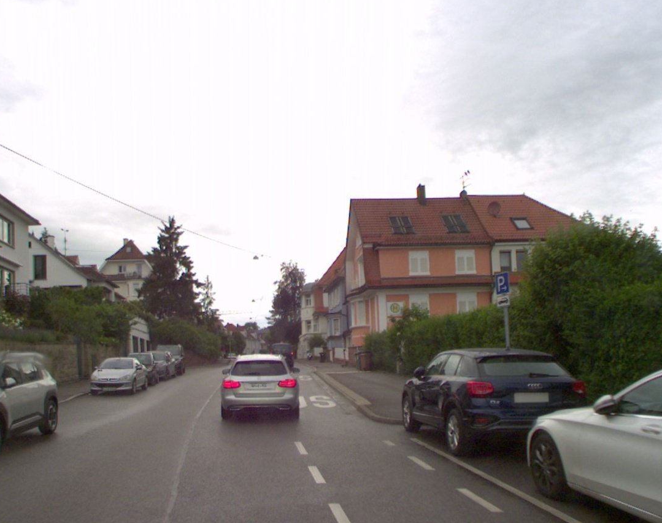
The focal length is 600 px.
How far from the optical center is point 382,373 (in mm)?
28147

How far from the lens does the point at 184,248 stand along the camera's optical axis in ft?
200

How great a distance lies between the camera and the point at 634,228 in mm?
13199

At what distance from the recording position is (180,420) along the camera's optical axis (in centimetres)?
1231

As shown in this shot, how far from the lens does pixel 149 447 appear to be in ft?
28.8

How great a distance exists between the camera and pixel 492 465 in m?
7.48

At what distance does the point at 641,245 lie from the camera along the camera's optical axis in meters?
12.8

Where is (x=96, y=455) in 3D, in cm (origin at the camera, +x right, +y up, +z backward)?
(-352, -284, -823)

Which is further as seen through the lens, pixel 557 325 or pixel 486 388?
pixel 557 325

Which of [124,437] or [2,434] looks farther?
[124,437]

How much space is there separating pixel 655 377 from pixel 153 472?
211 inches

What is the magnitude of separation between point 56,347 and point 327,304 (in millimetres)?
48822

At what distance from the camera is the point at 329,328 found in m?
60.5

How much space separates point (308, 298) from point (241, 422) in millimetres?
64231

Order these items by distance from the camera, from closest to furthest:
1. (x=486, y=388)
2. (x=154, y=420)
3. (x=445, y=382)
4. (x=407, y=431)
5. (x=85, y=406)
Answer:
(x=486, y=388) < (x=445, y=382) < (x=407, y=431) < (x=154, y=420) < (x=85, y=406)

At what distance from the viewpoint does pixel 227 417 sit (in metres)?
12.1

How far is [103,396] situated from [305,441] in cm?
1276

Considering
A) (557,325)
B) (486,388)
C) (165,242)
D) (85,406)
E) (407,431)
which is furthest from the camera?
(165,242)

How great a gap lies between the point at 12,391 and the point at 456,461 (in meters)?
7.44

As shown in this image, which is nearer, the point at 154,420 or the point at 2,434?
the point at 2,434

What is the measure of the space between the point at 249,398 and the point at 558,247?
7.25 meters

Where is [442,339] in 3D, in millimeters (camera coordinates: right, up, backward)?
(3646, -2686, -20692)

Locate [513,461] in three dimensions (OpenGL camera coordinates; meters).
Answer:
(2.31, -2.57, -7.75)
